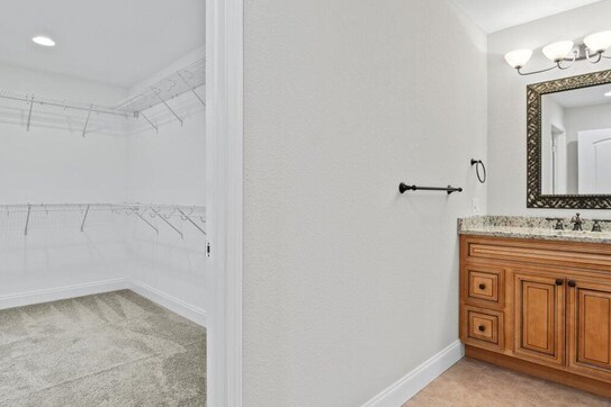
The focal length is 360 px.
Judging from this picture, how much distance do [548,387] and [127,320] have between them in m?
3.17

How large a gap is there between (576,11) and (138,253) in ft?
14.8

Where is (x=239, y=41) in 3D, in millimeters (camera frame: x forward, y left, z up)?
(1174, 219, 537)

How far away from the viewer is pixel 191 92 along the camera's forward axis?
3267 mm

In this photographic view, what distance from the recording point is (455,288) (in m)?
2.41

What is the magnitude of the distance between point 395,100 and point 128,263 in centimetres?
374

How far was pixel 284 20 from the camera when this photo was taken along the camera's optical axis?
1.33 meters

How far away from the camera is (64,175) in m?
3.84

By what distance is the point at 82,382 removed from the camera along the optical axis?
2101mm

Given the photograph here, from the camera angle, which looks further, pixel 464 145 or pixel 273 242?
pixel 464 145

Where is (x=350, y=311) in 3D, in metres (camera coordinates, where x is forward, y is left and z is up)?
(1.62, -0.20, -0.49)

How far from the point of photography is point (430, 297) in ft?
7.07

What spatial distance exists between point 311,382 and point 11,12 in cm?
314

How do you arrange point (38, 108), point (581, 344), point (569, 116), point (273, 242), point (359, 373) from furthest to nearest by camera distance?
point (38, 108) > point (569, 116) > point (581, 344) > point (359, 373) > point (273, 242)

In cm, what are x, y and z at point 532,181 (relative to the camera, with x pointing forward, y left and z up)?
(264, -168, 16)

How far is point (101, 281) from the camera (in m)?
4.09

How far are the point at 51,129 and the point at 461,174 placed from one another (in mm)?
4028

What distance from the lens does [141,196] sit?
4.03 meters

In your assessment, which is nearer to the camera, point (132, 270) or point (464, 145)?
point (464, 145)

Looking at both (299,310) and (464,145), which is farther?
(464,145)

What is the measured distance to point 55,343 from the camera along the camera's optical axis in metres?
2.68

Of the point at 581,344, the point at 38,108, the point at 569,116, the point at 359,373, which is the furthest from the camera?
the point at 38,108

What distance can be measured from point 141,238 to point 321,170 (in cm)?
325
